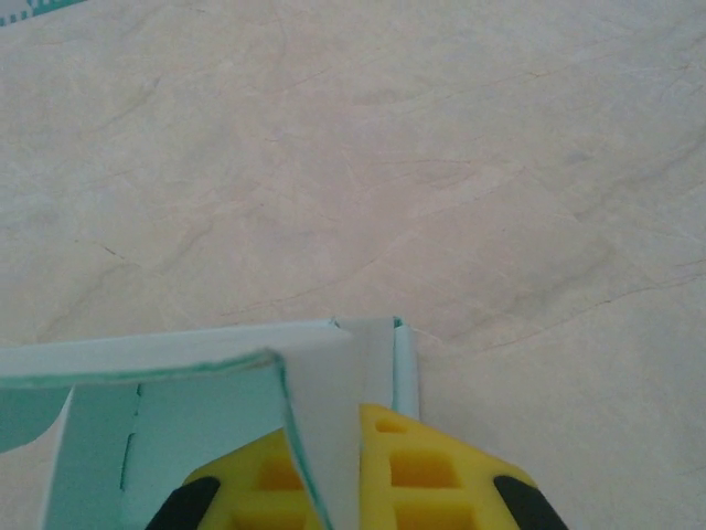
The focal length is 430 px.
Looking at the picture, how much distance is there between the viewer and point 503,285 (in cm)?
21.0

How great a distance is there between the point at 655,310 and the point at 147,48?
379mm

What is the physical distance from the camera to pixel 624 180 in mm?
215

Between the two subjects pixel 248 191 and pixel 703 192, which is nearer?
pixel 703 192

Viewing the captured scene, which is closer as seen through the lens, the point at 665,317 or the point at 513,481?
the point at 513,481

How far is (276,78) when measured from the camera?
0.29 metres

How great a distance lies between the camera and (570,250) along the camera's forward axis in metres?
0.21

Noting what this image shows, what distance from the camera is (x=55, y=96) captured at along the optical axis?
0.34 metres

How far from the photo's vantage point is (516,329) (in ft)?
0.66

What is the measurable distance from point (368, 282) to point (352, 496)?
0.16 m

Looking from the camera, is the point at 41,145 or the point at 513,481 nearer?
the point at 513,481

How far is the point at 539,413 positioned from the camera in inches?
7.33

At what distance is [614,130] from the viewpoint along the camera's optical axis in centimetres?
22.6

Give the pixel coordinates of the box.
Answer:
[166,364]

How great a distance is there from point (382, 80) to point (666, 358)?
0.21 meters

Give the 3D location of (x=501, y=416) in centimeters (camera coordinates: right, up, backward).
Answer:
(6.7, -6.6, -18.9)

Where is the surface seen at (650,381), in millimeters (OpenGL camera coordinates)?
(128, -49, -181)

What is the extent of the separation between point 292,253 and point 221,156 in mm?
90
